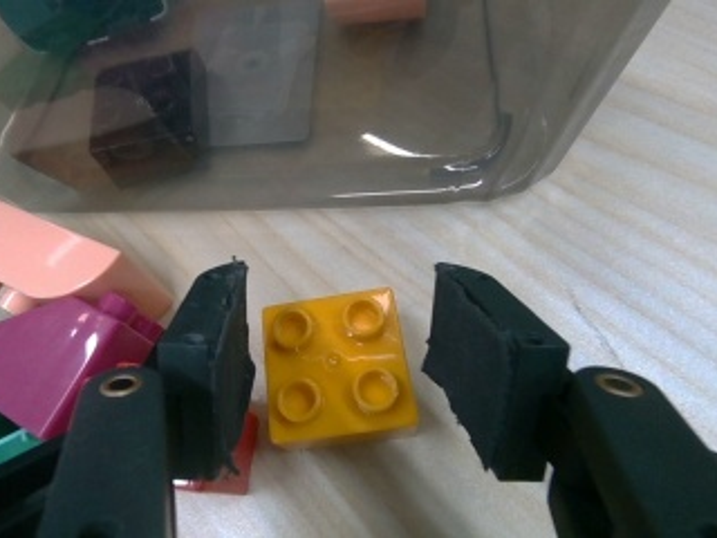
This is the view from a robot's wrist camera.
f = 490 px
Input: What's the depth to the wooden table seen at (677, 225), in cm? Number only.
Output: 13
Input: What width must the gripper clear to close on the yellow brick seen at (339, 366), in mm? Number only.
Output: 26
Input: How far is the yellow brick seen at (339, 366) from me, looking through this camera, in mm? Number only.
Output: 93
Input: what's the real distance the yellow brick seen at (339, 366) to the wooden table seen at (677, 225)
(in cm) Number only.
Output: 10
